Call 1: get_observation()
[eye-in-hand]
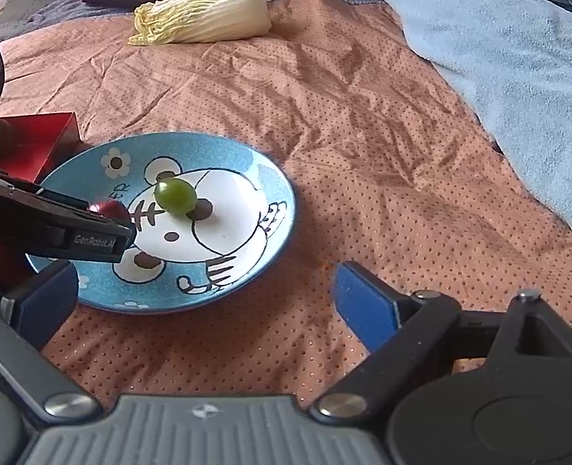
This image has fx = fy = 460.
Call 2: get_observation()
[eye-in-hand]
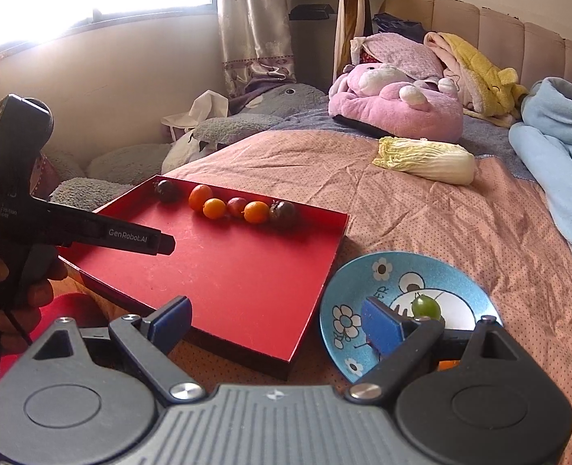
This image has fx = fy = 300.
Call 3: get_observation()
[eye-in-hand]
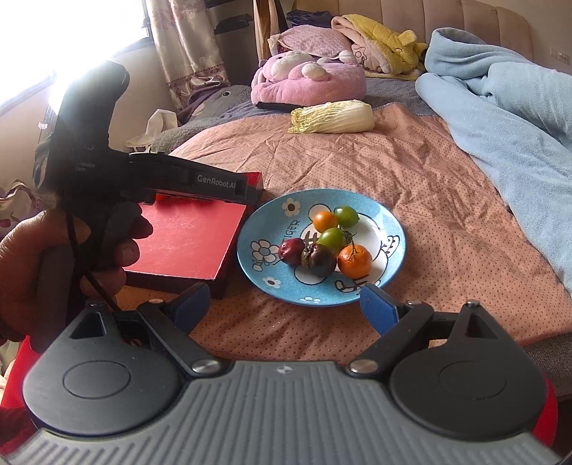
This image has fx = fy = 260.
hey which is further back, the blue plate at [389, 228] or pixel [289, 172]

Pixel [289, 172]

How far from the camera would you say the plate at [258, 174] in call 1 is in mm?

Roughly 377 millimeters

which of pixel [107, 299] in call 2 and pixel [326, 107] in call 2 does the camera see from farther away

Pixel [326, 107] in call 2

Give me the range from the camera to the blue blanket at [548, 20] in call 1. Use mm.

Roughly 388 millimeters

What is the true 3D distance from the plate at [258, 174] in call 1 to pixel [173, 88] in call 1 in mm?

Roughly 209 millimeters

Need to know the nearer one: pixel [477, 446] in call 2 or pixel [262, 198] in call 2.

Pixel [477, 446] in call 2

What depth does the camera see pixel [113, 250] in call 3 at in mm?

Roughly 157 millimeters

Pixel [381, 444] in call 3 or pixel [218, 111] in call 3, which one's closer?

Pixel [381, 444] in call 3

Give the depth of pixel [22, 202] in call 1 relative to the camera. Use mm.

Roughly 170 millimeters

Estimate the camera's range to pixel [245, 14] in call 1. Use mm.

Roughly 569 millimeters

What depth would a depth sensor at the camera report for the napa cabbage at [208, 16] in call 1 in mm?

Roughly 573 millimeters

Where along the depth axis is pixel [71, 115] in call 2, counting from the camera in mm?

Roughly 974 millimeters

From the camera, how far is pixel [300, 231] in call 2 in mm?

Roughly 417 millimeters

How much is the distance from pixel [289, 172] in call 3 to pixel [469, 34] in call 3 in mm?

Roughly 884 millimeters

